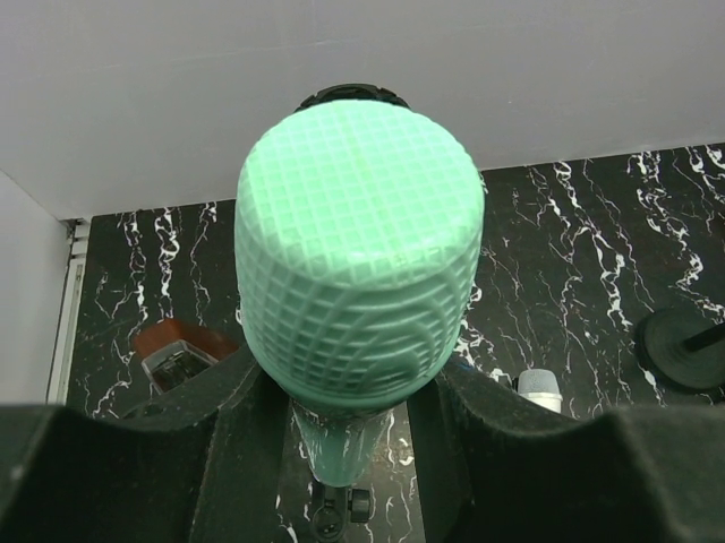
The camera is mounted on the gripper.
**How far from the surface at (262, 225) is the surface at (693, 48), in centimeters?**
71 centimeters

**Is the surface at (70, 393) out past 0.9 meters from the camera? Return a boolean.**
false

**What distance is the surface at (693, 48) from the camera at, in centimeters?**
55 centimeters

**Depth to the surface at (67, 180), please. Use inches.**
23 inches

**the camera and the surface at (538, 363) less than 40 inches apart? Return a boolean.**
true

